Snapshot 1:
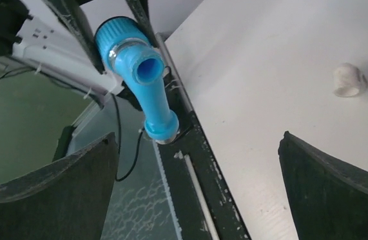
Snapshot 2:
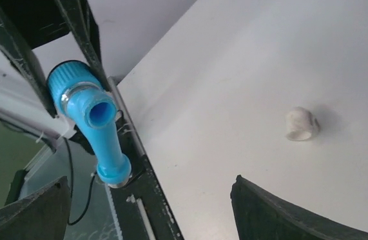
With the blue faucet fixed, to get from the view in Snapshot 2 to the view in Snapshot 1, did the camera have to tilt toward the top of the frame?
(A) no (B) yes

(A)

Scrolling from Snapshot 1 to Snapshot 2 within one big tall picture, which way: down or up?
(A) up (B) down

(A)

